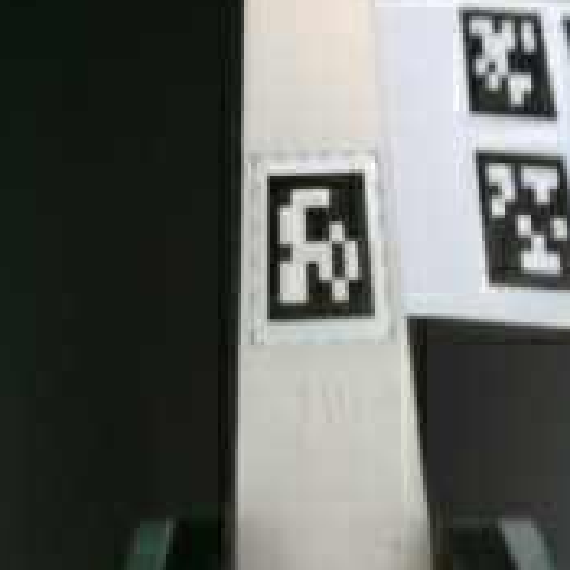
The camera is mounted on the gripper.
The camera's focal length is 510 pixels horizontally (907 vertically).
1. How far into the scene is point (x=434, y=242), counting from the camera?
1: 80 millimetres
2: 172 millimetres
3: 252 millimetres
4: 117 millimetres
3
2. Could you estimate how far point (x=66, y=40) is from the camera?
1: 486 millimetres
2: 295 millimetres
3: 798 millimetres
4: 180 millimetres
2
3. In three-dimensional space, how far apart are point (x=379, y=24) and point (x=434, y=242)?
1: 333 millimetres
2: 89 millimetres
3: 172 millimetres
2
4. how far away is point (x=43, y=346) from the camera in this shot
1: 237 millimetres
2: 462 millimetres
1
